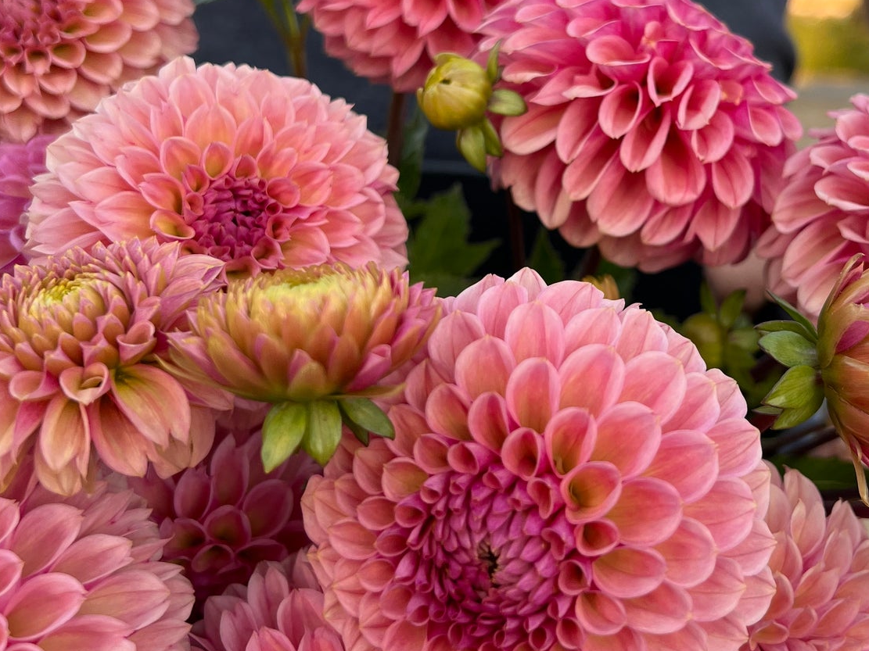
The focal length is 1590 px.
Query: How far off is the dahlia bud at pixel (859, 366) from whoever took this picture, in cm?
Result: Roughly 36.4 cm.
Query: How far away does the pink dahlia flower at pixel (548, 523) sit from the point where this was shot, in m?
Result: It's 0.347 m away.
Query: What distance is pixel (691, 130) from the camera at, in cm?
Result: Close to 39.9 cm.
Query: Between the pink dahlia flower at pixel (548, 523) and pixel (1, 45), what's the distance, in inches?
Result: 8.0 in or so.
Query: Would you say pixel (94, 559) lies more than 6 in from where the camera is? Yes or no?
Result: Yes
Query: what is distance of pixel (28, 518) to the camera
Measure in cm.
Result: Maybe 35.1 cm.
